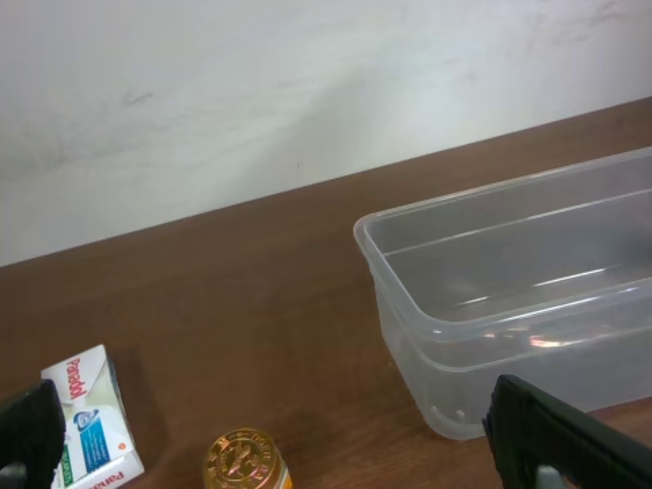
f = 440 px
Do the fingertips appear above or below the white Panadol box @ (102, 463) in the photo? above
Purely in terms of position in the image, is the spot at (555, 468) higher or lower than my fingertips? lower
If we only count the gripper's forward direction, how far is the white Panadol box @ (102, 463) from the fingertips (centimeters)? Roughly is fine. 11 centimeters
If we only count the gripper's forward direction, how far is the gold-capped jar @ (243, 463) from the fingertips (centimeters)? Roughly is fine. 8 centimeters
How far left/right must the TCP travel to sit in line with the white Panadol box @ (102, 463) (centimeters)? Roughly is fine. left: 11 centimeters
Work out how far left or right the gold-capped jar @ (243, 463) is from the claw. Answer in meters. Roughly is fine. left: 0.02 meters
